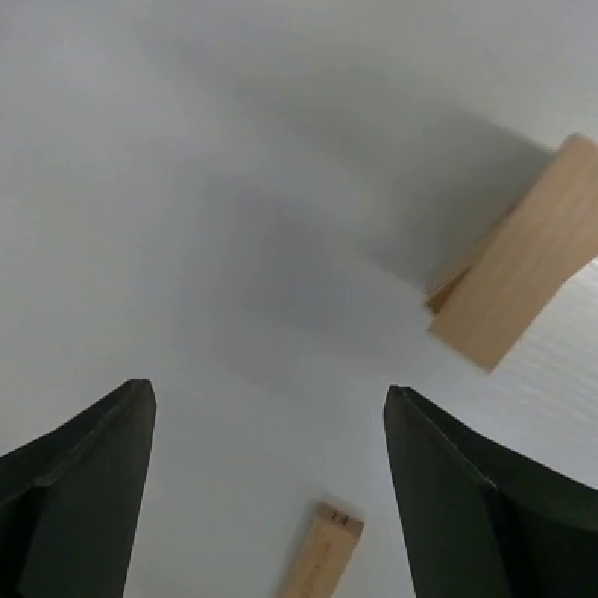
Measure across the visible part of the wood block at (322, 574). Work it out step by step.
True size ≈ 2.5 cm
Endpoints: (294, 562), (339, 582)
Size in pixels = √((339 - 294)² + (582 - 562)²) = 49 px
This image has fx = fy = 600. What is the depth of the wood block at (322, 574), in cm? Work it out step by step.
Depth = focal length × true size / size in pixels = 600 × 2.5 / 49 = 30.6 cm
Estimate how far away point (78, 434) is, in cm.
10.6
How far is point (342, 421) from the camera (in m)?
0.308
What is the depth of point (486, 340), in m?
0.207
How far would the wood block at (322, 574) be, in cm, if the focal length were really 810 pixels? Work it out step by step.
Depth = focal length × true size / size in pixels = 810 × 2.5 / 49 = 41.3 cm
